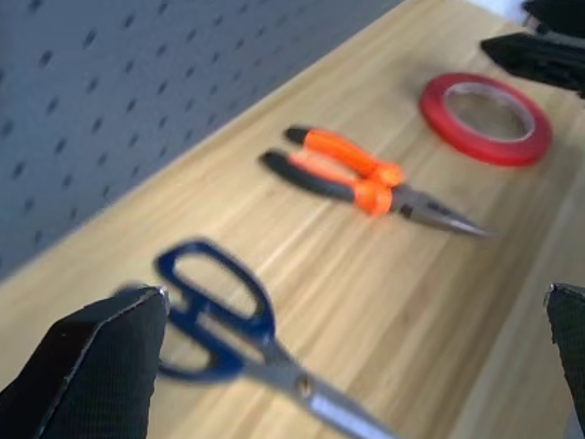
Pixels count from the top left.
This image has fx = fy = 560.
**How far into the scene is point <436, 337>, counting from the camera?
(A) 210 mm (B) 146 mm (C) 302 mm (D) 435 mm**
C

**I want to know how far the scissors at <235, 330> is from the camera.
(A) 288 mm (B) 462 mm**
A

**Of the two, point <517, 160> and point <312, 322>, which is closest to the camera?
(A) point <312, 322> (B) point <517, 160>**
A

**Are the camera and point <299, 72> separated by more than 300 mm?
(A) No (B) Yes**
B

